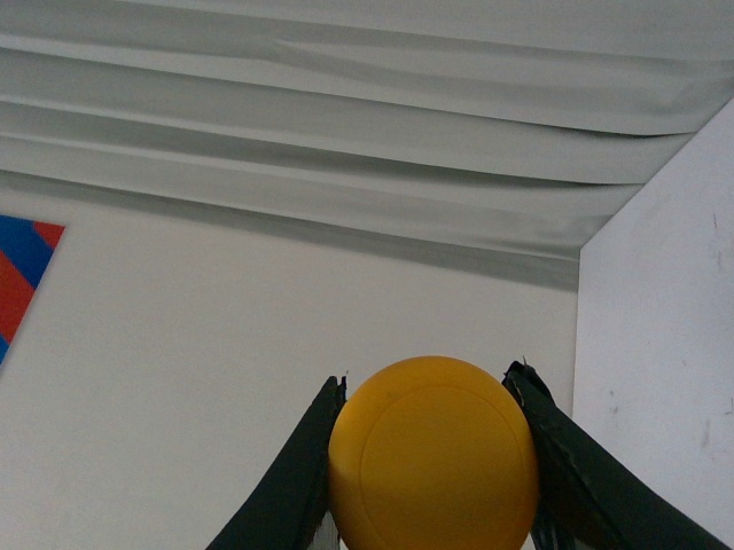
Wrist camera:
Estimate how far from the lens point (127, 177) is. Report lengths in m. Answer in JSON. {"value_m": 0.834}
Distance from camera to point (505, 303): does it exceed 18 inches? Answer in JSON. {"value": true}
